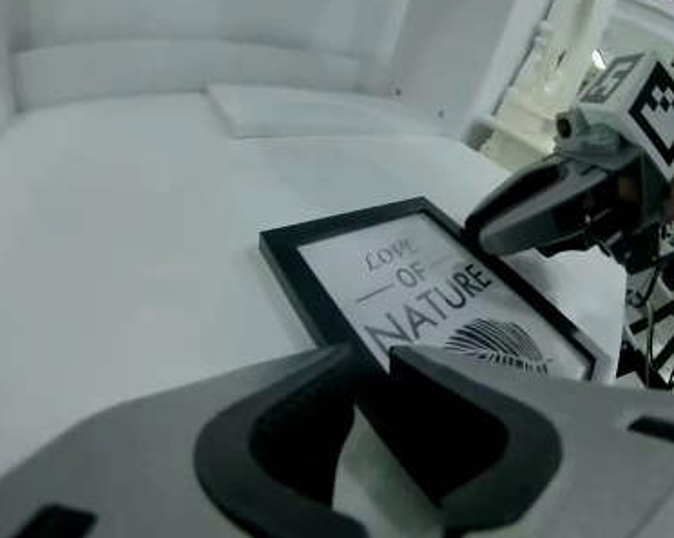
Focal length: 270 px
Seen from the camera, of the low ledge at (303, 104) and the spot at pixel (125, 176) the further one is the low ledge at (303, 104).
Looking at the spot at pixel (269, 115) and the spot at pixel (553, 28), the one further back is the spot at pixel (553, 28).
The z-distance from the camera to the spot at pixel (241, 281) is 0.158m.
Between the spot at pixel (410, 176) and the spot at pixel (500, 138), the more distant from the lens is the spot at pixel (500, 138).
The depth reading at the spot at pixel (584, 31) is 0.724m.
